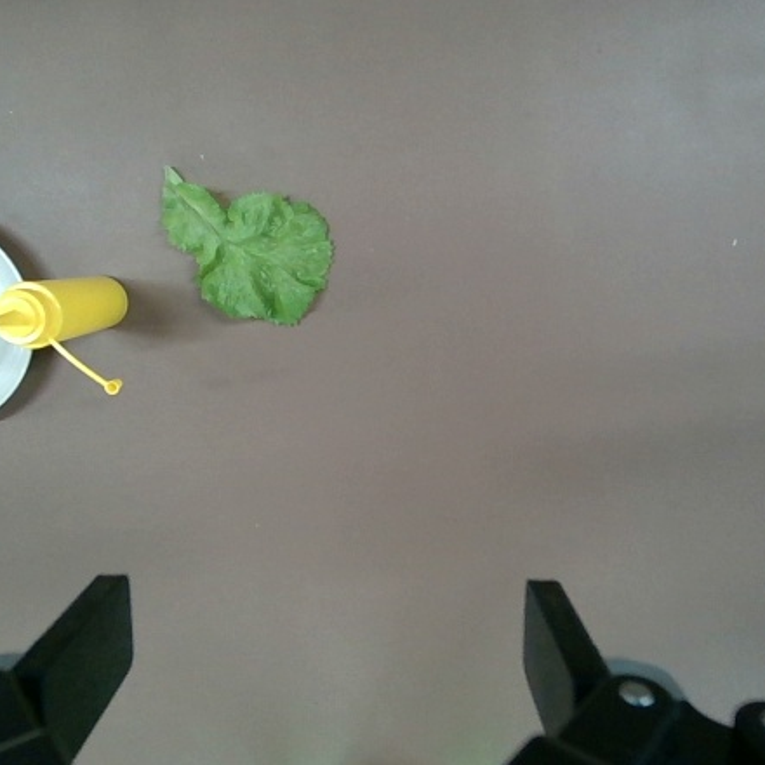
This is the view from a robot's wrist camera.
The lettuce at [252, 252] width? I need it in centimeters. Number only.
=> 14.8
